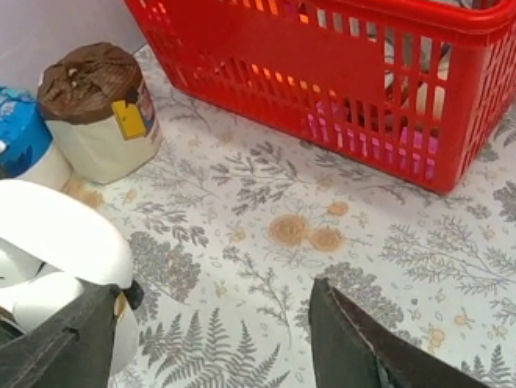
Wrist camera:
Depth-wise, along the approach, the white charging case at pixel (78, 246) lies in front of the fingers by 1.1 centimeters.
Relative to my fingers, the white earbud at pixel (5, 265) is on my left.
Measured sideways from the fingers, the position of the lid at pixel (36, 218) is 4.5 centimeters left.
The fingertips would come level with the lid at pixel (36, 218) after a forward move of 2.0 centimeters.
